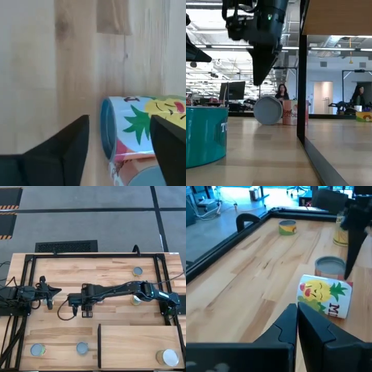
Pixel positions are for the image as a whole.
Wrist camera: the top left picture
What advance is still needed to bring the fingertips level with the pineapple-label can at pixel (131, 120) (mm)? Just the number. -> 29
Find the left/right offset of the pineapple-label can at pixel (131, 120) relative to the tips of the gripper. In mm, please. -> right 11
